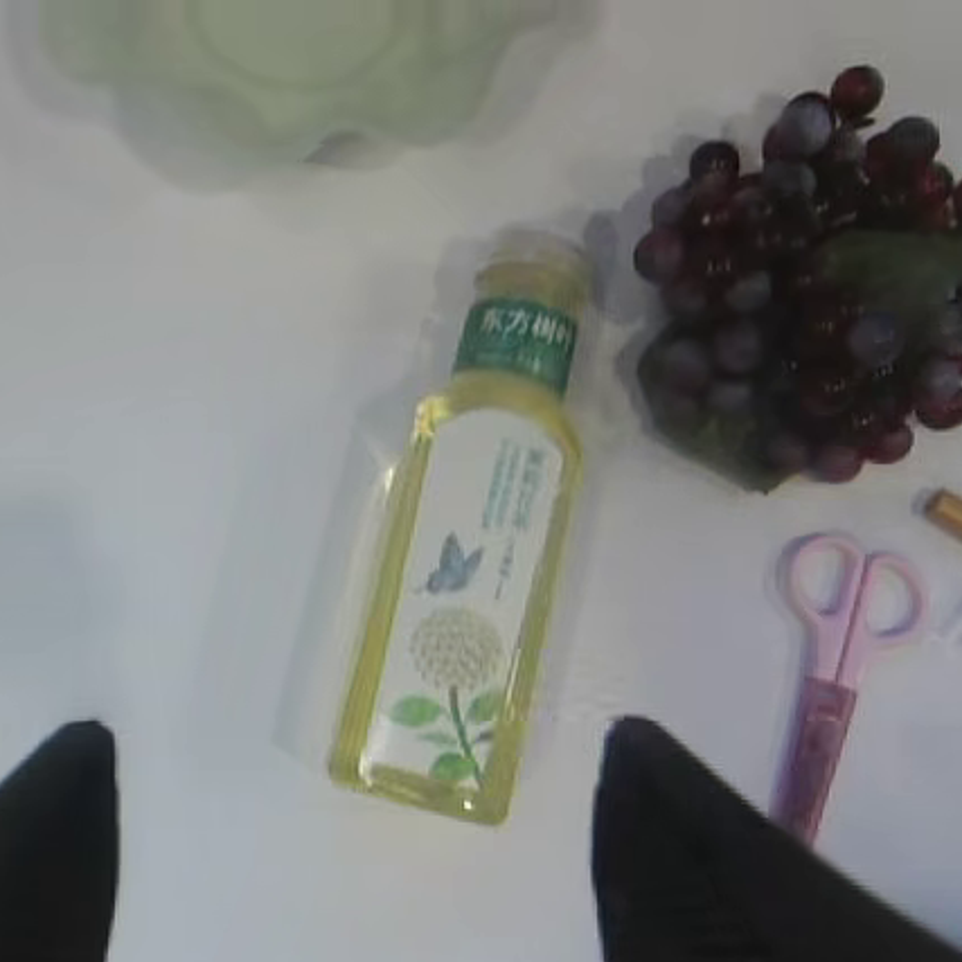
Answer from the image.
From the camera's viewpoint, should the bottle at (487, 474) be moved left or right to close the sideways gap to the scissors?
=> right
If the bottle at (487, 474) is dragged toward the scissors, which side of the bottle at (487, 474) leads, right or left?
=> right
In image coordinates where y increases downward, which object has the bigger y value: the scissors or the bottle at (487, 474)?
=> the scissors
